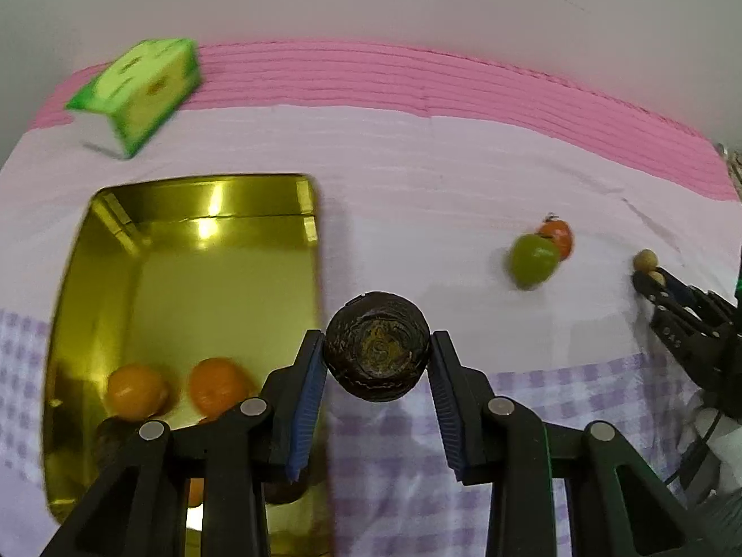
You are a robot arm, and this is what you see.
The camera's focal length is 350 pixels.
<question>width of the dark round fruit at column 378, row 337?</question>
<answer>approx. 34 millimeters</answer>
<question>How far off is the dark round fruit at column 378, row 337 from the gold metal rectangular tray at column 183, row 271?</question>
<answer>approx. 176 millimeters</answer>
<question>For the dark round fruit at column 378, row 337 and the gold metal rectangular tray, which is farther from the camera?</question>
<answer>the gold metal rectangular tray</answer>
